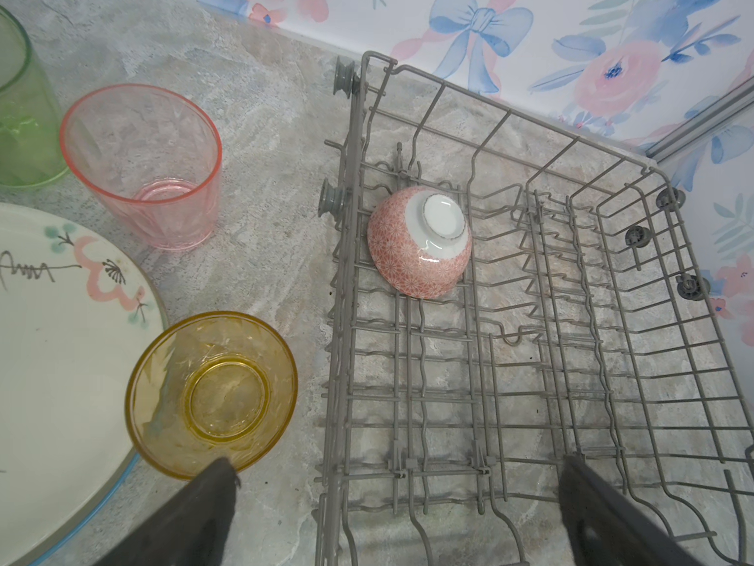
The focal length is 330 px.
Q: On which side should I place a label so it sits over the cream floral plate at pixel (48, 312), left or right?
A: Left
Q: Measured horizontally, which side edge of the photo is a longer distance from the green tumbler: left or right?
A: Right
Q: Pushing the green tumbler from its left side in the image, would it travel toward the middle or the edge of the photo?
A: The middle
